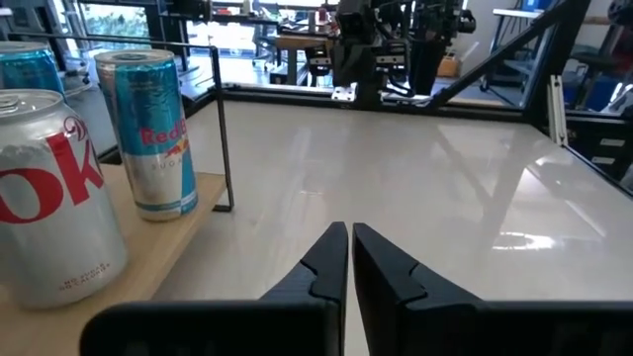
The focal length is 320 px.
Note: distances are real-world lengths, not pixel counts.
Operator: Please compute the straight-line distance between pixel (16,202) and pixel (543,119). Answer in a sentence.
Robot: They're about 89.2 cm apart.
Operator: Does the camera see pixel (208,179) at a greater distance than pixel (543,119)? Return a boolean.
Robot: False
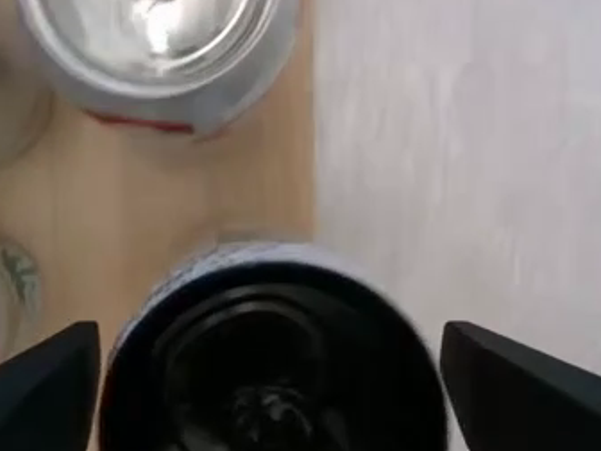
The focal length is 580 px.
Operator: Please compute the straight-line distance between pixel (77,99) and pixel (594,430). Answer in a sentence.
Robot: They're about 10.8 cm apart.
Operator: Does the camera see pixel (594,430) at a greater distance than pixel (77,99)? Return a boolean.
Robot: False
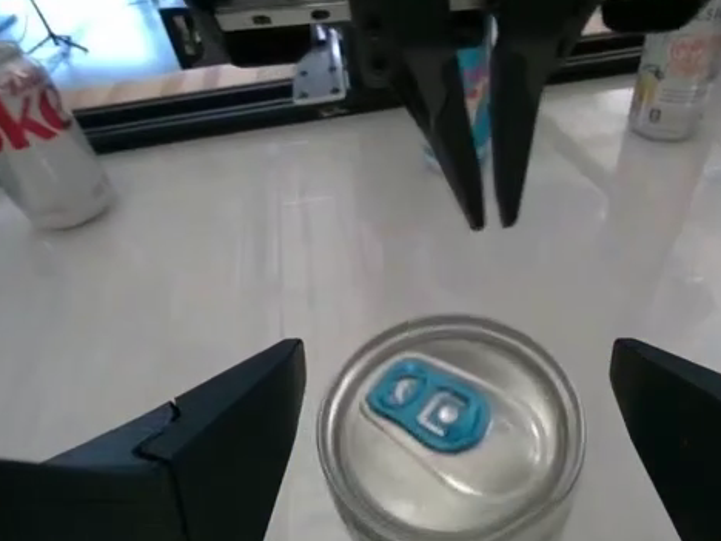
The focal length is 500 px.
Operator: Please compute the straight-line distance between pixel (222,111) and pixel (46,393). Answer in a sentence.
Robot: They're about 31.8 cm apart.
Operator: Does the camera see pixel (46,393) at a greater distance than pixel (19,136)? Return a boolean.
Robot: False
